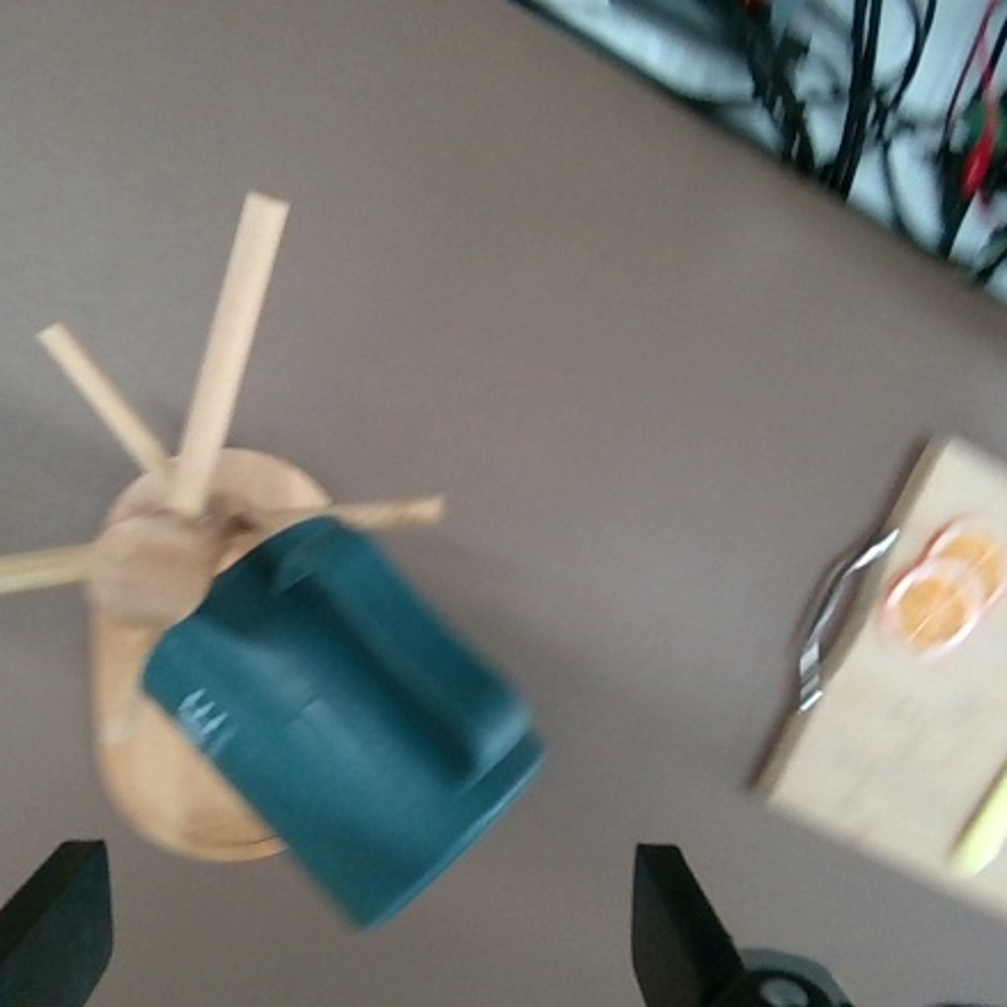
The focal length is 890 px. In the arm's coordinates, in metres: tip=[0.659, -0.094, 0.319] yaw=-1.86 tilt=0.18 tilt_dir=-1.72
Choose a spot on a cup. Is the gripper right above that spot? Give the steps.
Cup: pixel (342, 716)
Spot straight below the gripper: (342, 786)
Error right in the image ≈ 0.000 m
Error up in the image ≈ 0.018 m
Image right, in the arm's axes = (cos(yaw), sin(yaw)) = (cos(-1.86), sin(-1.86)) = (-0.285, -0.958)
Image up, in the arm's axes = (-sin(yaw), cos(yaw)) = (0.958, -0.285)
Move = error right × image right + error up × image up = 0.000 × (-0.285, -0.958) + 0.018 × (0.958, -0.285) = (0.017, -0.005) m
Goal = tip + move = (0.659, -0.094) + (0.017, -0.005) = (0.676, -0.099) m
Distance to move = √(0.017² + (-0.005)²) = 0.018 m
Lined up (within 0.02 m)? 0.018 < 0.02, so yes
